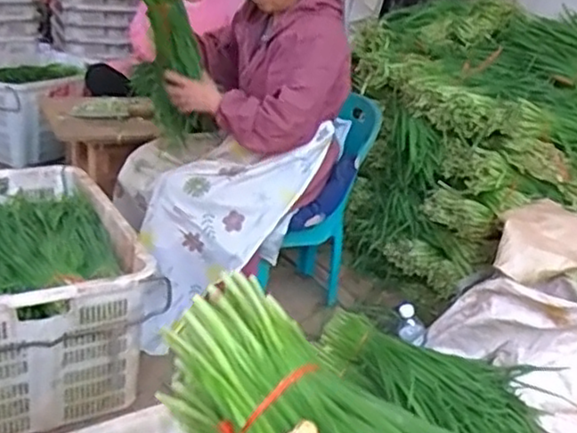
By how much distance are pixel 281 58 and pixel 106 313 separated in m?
0.736

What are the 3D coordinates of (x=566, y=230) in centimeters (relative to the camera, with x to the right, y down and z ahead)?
(67.2, 3.3, 165.1)

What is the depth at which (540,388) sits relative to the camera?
1.472 metres

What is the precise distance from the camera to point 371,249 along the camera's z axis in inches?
85.30

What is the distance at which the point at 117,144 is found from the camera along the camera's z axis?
2.145 m

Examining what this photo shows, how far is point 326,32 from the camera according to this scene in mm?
1669

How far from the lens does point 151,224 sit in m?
1.665

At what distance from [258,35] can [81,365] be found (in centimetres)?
94.8

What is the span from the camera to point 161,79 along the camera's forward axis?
1.735m

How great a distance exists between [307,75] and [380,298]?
78.8 centimetres

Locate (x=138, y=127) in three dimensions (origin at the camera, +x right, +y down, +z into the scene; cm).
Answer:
(-46.9, -27.7, 216.3)

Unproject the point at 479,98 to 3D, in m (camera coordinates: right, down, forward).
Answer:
(0.523, -0.323, 1.880)

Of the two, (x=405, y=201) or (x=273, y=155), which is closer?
(x=273, y=155)

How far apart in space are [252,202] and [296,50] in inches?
15.16

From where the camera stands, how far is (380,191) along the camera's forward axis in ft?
7.114

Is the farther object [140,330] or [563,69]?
[563,69]

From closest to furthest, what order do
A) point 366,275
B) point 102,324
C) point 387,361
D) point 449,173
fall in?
point 102,324, point 387,361, point 449,173, point 366,275

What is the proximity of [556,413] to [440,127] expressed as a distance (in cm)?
84.9

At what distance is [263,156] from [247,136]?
0.251ft

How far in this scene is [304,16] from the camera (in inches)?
65.96

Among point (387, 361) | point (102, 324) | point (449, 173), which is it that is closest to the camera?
point (102, 324)

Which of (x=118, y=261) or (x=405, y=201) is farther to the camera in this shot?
(x=405, y=201)

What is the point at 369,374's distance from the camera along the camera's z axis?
157.9cm
